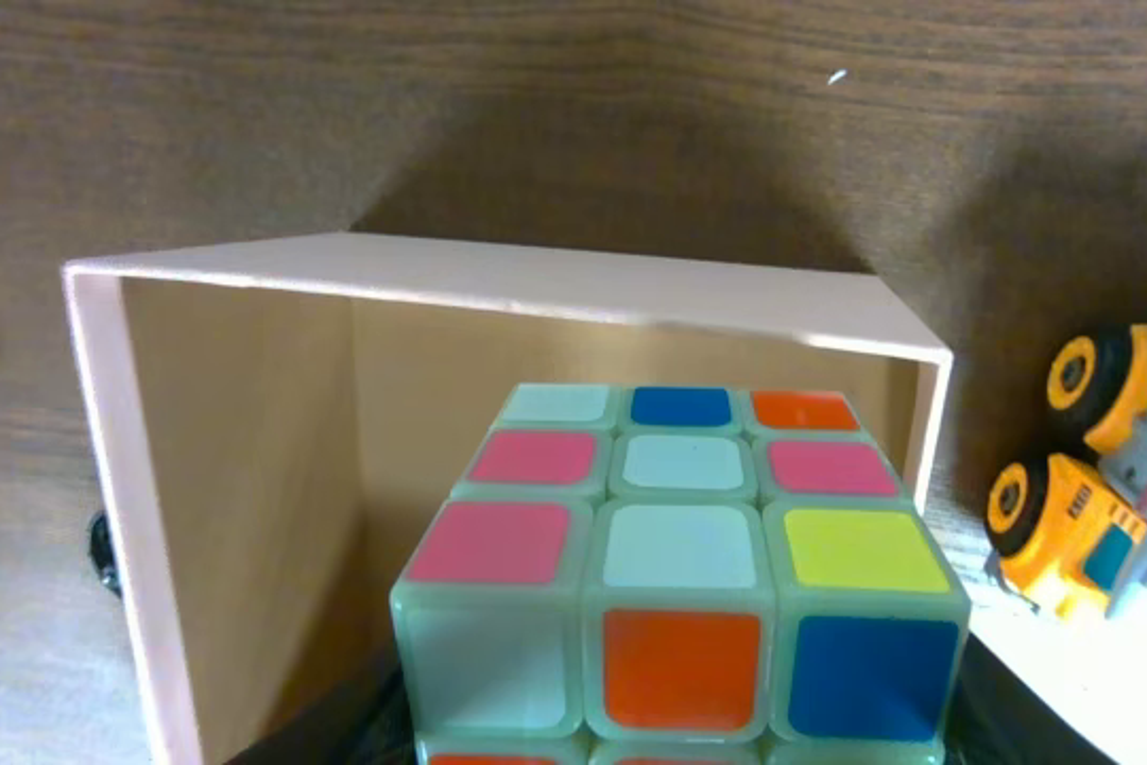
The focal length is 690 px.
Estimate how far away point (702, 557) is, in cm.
7.2
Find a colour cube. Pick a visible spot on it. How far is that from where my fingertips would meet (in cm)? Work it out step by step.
Where the fingertips would meet: at (648, 633), depth ≈ 9.5 cm
Colour cube: at (876, 606), depth ≈ 6.7 cm
Ahead = object depth − fingertip depth = 6.7 − 9.5 = -2.8 cm
Right of the fingertips ≈ 2.2 cm
Down from the fingertips ≈ -1.3 cm
Distance = √(ahead² + right² + down²) = √((-2.8)² + 2.2² + (-1.3)²) = 3.8 cm
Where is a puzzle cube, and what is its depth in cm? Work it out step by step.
Pixel: (678, 630)
Edges: (585, 618), (772, 623)
Size in the image = √((772 − 585)² + (623 − 618)²) = 187 px
Physical size ≈ 1.8 cm
Depth = focal length × physical size / size in the image = 690 × 1.8 / 187 = 6.6 cm
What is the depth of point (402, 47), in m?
0.23
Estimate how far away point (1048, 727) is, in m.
0.06
